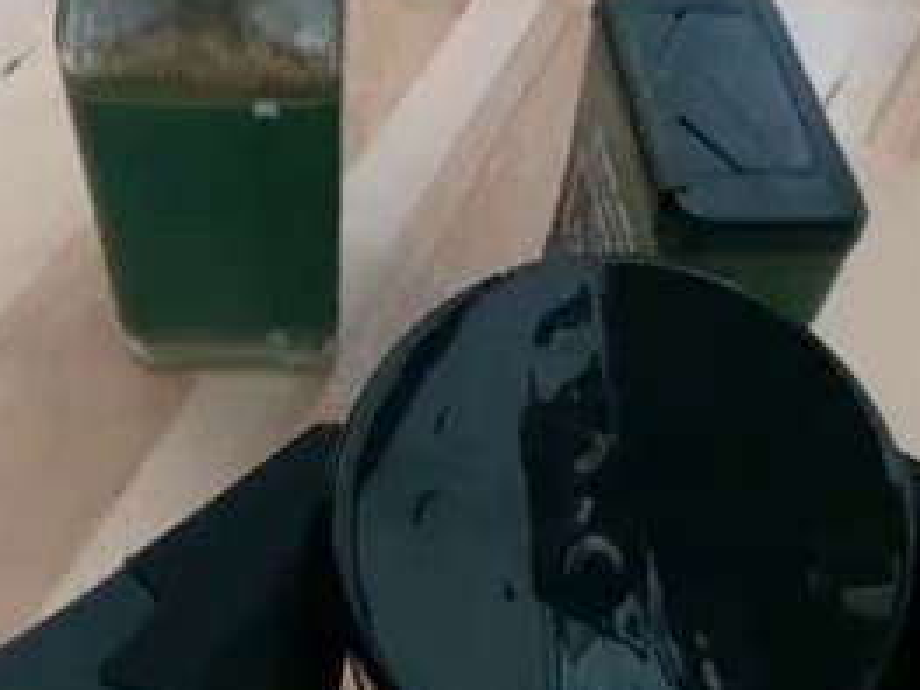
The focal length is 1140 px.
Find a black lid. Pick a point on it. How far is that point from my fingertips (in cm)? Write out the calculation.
Where the fingertips would meet: at (605, 483), depth ~ 10.9 cm
Black lid: at (624, 541), depth ~ 8.4 cm
Ahead = object depth - fingertip depth = 8.4 - 10.9 = -2.5 cm
Right of the fingertips ~ -0.1 cm
Down from the fingertips ~ 0.0 cm
Distance = sqrt(ahead**2 + right**2 + down**2) = sqrt((-2.5)**2 + (-0.1)**2 + 0.0**2) = 2.5 cm
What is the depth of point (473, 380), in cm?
9.2
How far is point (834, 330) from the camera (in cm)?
25.4
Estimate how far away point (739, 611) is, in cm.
8.2
